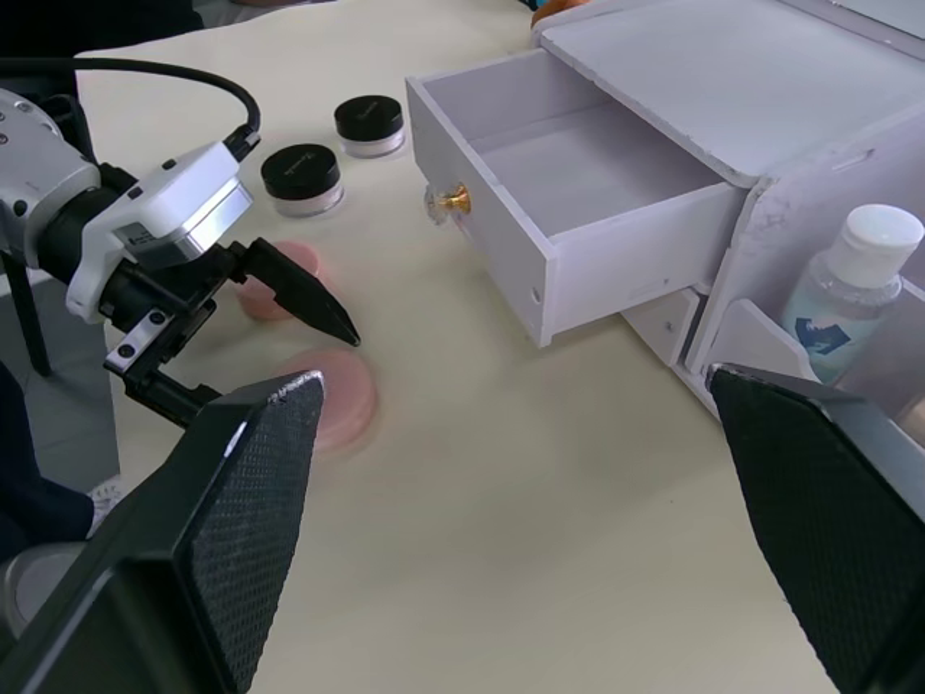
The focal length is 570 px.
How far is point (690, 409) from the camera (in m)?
0.278
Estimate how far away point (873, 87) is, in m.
0.229
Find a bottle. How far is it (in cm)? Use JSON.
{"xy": [849, 288], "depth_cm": 19.3}
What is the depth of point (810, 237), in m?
0.229
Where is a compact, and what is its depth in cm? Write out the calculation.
Location: (299, 174)
Edges: (268, 191), (338, 169)
Size in the image = √((338 - 268)² + (191 - 169)²) = 73 px
Physical size ≈ 5.0 cm
Depth = focal length × physical size / size in the image = 570 × 5.0 / 73 = 39.0 cm
